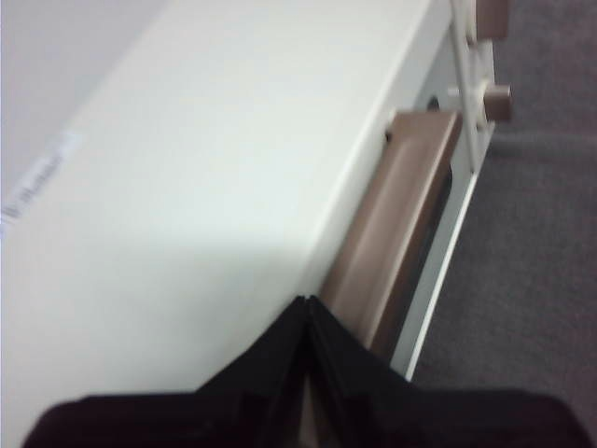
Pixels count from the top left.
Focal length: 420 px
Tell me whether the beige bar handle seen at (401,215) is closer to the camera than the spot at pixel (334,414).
Nope
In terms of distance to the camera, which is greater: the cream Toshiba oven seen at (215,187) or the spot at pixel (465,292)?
The spot at pixel (465,292) is farther.
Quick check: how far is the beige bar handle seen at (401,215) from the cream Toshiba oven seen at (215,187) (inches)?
I'd say 2.8 inches.
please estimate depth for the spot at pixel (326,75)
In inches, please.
That's 7.1 inches.
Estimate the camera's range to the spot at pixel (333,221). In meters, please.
Close to 0.152 meters.
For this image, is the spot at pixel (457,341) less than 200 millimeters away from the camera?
Nope
